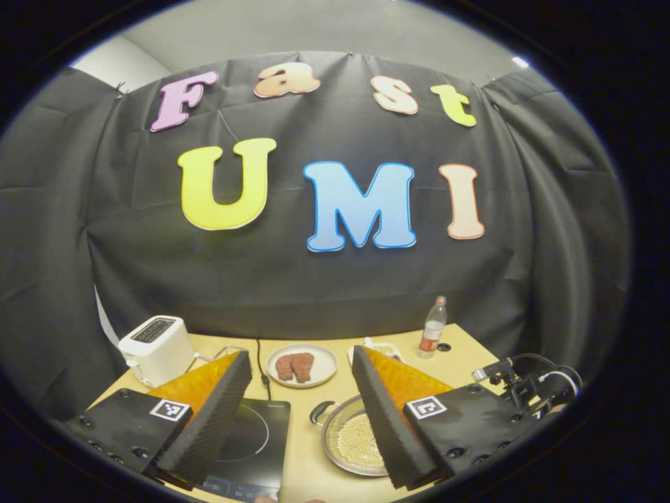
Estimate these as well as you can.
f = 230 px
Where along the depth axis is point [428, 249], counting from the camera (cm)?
About 74.6 centimeters.
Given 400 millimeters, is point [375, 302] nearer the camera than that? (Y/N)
N
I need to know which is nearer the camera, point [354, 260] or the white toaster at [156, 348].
It looks like the white toaster at [156, 348] is nearer.
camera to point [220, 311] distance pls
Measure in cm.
It's roughly 69.6 centimeters from the lens.
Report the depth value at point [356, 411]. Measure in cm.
Maybe 38.5 centimeters.
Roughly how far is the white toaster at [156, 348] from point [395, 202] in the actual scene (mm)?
852 millimeters
